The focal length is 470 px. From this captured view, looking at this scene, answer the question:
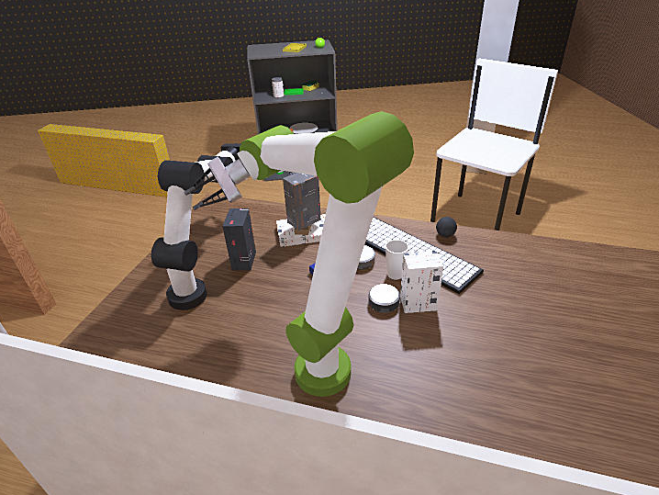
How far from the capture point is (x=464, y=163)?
2.435 meters

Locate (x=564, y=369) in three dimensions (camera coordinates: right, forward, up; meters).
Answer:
(0.554, 1.085, -0.287)

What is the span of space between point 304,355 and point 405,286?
36.0 cm

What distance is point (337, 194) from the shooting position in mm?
680

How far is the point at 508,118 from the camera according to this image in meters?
2.578

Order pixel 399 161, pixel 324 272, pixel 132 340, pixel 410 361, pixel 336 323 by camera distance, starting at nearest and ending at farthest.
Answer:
pixel 399 161 < pixel 324 272 < pixel 336 323 < pixel 410 361 < pixel 132 340

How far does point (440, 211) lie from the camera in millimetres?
2884

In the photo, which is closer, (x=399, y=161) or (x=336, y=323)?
(x=399, y=161)

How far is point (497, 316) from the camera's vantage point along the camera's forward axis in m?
1.231

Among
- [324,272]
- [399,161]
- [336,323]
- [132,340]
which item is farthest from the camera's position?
[132,340]

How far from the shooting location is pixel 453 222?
1488 mm

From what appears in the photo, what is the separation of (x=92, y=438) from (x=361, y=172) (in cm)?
77.7

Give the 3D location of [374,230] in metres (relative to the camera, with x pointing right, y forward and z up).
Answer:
(0.148, 1.540, 0.055)

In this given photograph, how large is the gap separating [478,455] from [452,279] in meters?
0.763

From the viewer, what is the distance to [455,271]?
1.359 metres

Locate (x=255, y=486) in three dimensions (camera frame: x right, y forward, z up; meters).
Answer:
(-0.135, 0.852, -0.438)

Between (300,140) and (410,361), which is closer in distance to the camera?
(300,140)

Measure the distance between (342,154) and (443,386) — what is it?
664 mm

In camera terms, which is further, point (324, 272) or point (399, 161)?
point (324, 272)

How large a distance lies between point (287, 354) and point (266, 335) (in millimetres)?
89

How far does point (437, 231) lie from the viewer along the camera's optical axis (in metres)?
1.517

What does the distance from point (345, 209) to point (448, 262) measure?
0.767 metres

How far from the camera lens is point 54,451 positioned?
1046 millimetres
